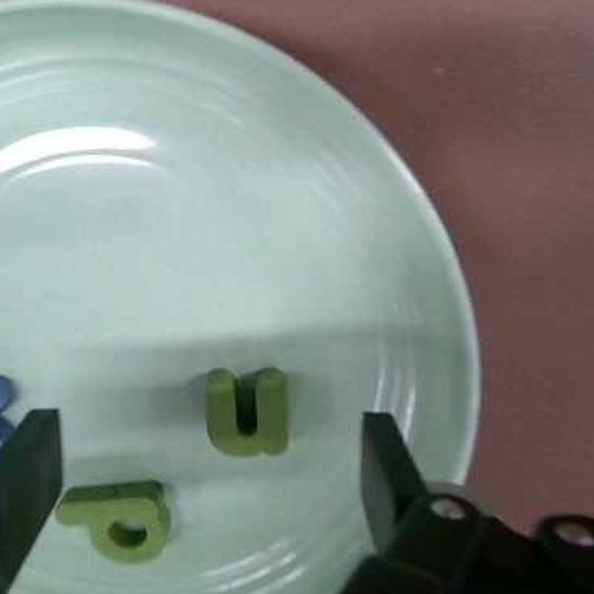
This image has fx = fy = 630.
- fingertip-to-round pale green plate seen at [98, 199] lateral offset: 3.2 centimetres left.
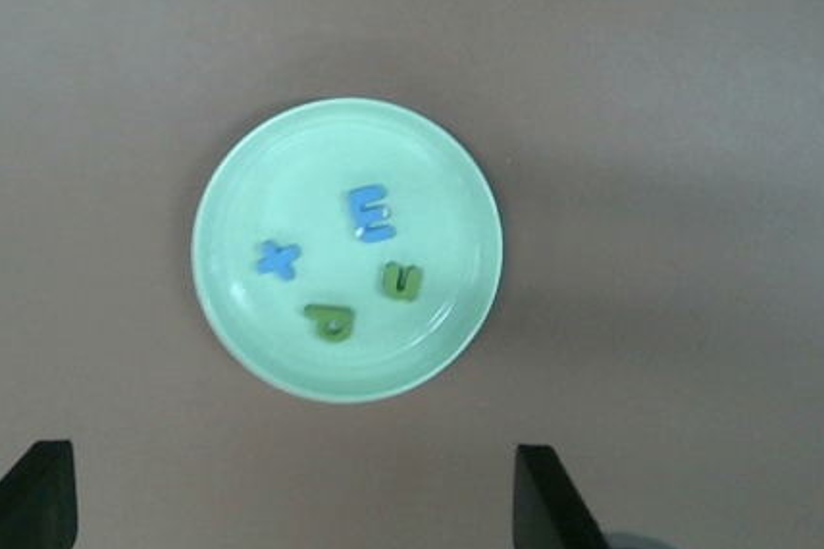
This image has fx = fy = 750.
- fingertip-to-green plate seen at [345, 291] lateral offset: 1.3 centimetres right.
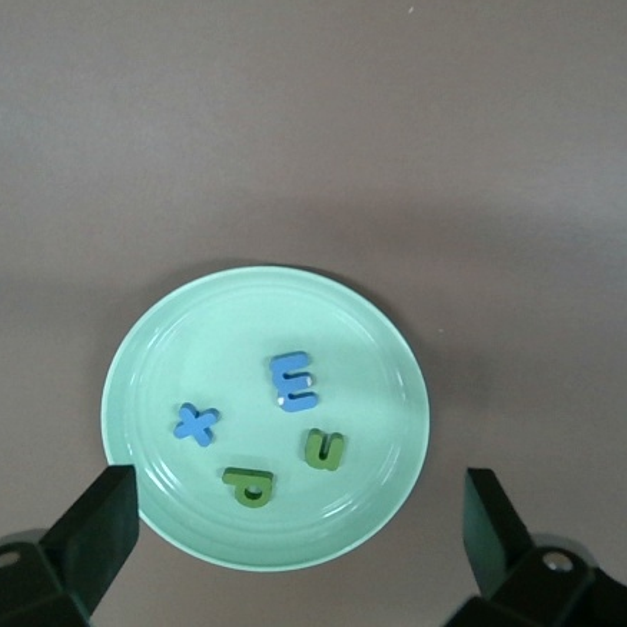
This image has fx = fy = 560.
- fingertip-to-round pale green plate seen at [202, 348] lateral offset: 7.4 centimetres left.
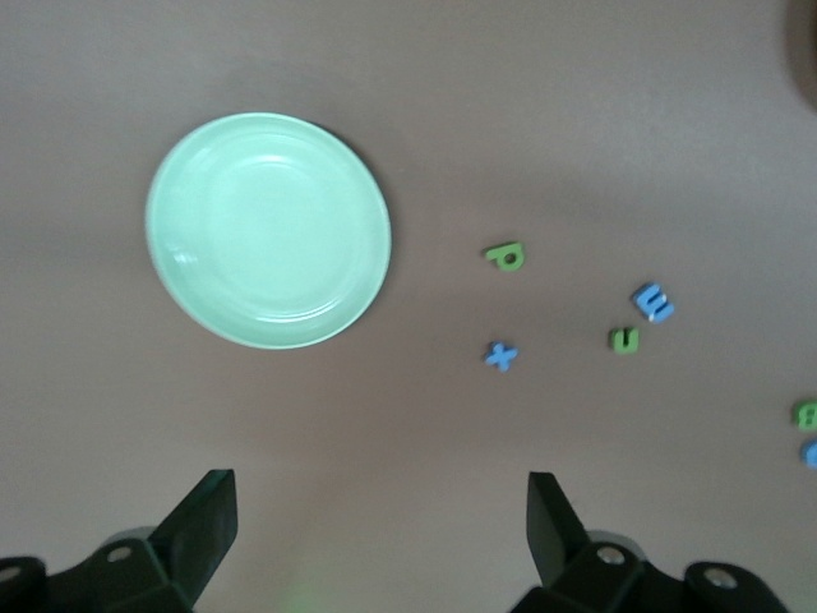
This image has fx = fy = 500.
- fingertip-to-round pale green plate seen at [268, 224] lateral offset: 11.6 centimetres left.
